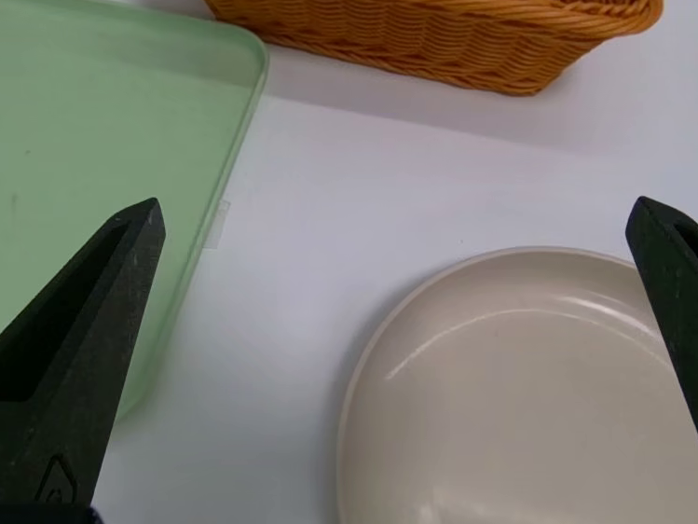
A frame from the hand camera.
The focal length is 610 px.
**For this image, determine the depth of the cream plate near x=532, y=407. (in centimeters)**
around 28.1cm

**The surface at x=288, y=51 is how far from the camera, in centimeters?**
around 40.7cm

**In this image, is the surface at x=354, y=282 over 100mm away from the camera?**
yes

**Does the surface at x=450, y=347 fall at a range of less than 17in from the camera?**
yes

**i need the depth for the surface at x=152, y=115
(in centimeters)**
around 36.1cm

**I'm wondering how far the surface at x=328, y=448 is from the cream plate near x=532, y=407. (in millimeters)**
around 95mm

